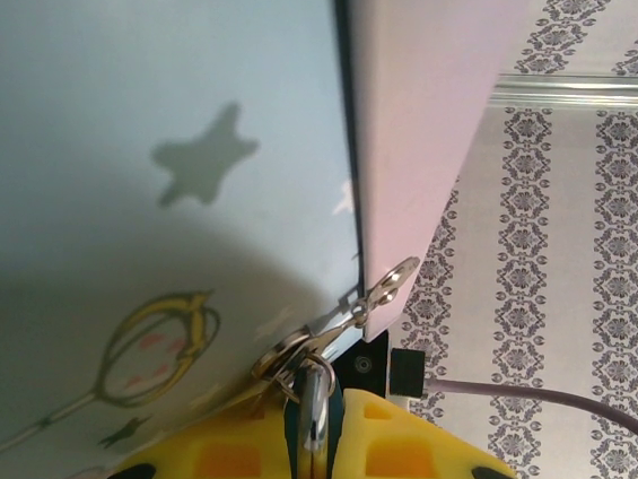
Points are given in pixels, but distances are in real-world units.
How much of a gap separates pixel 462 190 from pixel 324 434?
2.246ft

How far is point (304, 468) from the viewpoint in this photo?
64 mm

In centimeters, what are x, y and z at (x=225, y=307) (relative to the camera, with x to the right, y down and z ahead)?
(-1.3, 0.9, 6.0)

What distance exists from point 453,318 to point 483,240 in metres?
0.129

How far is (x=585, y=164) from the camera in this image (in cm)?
68.7

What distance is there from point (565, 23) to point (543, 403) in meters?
0.514

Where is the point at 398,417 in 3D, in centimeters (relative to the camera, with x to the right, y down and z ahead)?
(1.4, 3.2, 7.9)

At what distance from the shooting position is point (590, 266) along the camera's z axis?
65.6cm

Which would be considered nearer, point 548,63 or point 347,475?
point 347,475

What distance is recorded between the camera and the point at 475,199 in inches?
27.58

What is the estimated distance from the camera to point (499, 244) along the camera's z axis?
0.681 m

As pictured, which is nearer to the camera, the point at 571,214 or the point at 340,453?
the point at 340,453

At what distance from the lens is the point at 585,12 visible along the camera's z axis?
564 mm

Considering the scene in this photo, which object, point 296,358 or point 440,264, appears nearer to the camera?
point 296,358

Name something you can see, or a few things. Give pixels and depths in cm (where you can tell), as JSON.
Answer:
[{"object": "tiny teal padlock", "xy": [316, 434], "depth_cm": 6.8}, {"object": "pastel-blue tin box", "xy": [125, 150]}]

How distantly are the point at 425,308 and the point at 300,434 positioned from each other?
24.90 inches

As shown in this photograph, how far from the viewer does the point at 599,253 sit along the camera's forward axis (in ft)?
2.158

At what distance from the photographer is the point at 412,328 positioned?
0.672 m
